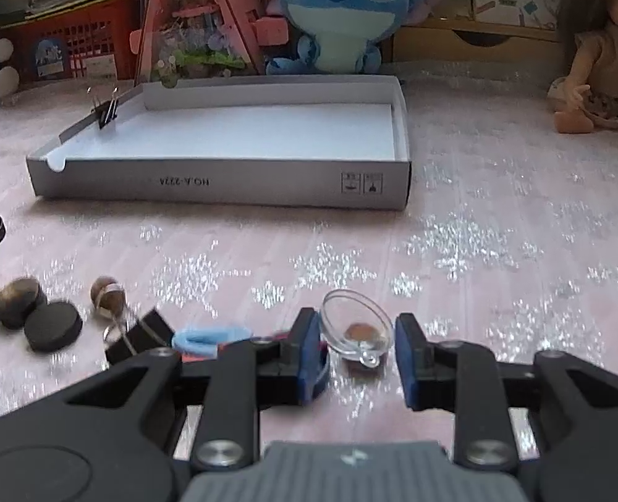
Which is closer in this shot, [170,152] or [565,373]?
[565,373]

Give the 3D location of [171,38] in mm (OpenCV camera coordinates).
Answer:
(-182, -265, 525)

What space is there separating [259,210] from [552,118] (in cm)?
35.0

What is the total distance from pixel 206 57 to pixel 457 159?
0.341 m

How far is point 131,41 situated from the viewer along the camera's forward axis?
1.837 feet

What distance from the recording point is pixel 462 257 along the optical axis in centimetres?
25.6

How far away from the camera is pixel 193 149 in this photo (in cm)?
40.1

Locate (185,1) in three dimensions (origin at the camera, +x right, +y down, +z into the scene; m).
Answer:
(-0.162, -0.304, 0.498)

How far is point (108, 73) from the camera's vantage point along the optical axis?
643 millimetres

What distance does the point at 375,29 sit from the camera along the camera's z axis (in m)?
0.467

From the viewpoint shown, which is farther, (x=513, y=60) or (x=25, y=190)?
(x=513, y=60)

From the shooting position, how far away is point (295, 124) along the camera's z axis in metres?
0.436

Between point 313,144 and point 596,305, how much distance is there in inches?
10.43

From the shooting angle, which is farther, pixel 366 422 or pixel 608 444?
pixel 366 422

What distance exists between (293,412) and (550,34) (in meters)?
0.563

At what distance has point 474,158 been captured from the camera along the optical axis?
1.192ft

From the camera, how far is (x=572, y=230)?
0.270 metres

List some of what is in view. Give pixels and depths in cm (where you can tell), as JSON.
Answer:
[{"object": "blue clip", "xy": [211, 338]}, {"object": "black binder clip", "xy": [139, 333], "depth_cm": 19.9}, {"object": "clear round dish", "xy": [359, 330]}]
